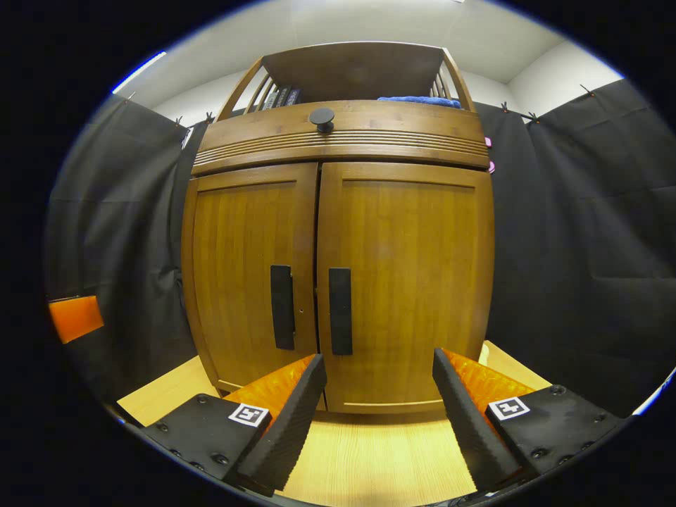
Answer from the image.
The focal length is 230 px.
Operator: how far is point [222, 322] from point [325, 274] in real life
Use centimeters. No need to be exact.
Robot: 24 cm
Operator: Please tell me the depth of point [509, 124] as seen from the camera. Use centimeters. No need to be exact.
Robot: 80 cm
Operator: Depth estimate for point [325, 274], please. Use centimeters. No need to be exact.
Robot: 35 cm
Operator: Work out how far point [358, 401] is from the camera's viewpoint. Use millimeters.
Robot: 362 mm
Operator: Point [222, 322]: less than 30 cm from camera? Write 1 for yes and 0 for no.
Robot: 0
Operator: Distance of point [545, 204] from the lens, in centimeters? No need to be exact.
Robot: 77 cm
